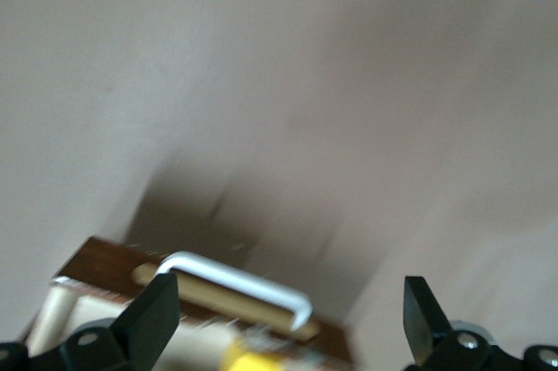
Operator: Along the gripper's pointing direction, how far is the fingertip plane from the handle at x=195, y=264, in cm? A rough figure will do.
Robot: Something like 22 cm.
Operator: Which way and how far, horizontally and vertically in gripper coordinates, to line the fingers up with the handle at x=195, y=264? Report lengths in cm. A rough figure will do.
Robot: You'd move 12 cm left and 9 cm down.
